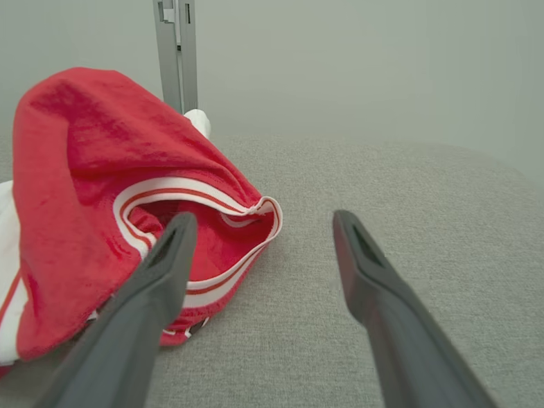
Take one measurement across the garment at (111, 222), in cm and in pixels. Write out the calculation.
Actual size ≈ 15.5 cm
Edge pixels: (20, 359), (182, 117)
Size in the image = √((182 − 20)² + (359 − 117)²) = 291 px
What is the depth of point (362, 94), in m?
0.74
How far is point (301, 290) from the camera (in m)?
0.24
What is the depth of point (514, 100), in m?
0.73
